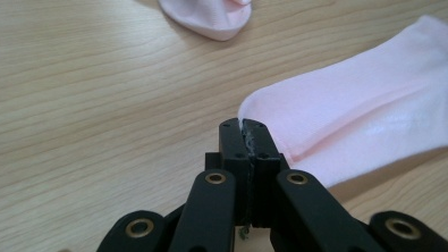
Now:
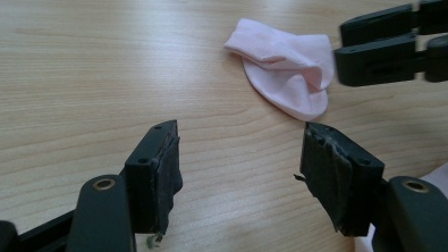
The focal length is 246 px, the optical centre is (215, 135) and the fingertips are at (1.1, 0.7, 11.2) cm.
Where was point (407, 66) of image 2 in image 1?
out of view
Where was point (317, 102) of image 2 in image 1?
[238, 18]
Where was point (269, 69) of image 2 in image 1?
out of view
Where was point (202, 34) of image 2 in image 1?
out of view
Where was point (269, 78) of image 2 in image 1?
[181, 0]
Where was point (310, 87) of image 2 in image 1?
[230, 3]
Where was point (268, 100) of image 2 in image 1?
[180, 24]
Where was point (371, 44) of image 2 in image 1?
out of view
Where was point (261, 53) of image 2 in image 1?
out of view
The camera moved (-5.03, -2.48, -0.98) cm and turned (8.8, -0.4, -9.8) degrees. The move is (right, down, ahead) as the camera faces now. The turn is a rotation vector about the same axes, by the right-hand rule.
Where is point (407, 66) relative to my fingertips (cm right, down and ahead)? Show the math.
Same point in image 1: out of view, so can't triangulate
Depth by eye ≈ 12.6 cm
Right of the camera ≈ 10.0 cm
Down from the camera ≈ -3.6 cm
Offset = (right, down, depth) - fingertips = (10.0, -3.6, 12.6) - (1.1, 0.7, 11.2) = (8.9, -4.3, 1.4) cm
Between the fingers? no
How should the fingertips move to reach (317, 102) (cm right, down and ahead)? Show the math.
Same point in image 1: (238, 18)
Lens distortion: small
Corrected for the turn = (238, 18) rotated by (-8.8, 0.4, 9.8) degrees = (254, 67)
Parallax in x = 254 - 317 = -63 px
Pixels from centre = 254 - 215 = 39 px
Depth = (focal length · move right - pixels from centre · move ahead) / parallax = (246 · (-5.03) - 39 · (-0.98)) / (-63) = (-1237.38 - (-38.22)) / (-63) = -1199.16 / (-63) = 19.0 cm
Right of the camera = (x - centre x) · depth / focal length = (317 - 215) · 19.0 / 246 = 7.9 cm
Down from the camera = (y - centre y) · depth / focal length = (102 - 135) · 19.0 / 246 = -2.5 cm
Offset = (right, down, depth) - fingertips = (7.9, -2.5, 19.0) - (1.1, 0.7, 11.2) = (6.8, -3.2, 7.8) cm
Between the fingers? no
